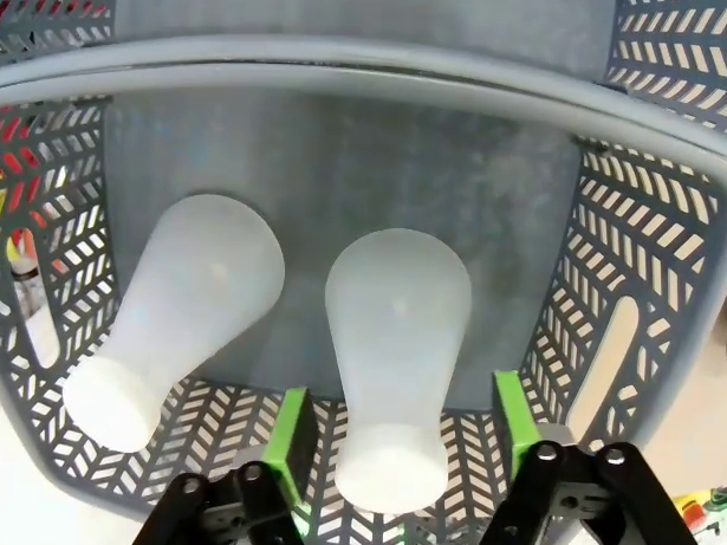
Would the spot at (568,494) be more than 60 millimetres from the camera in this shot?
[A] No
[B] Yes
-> [B] Yes
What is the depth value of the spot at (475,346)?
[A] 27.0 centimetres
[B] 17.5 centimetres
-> [A] 27.0 centimetres
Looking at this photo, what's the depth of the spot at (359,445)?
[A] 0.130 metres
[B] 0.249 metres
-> [A] 0.130 metres
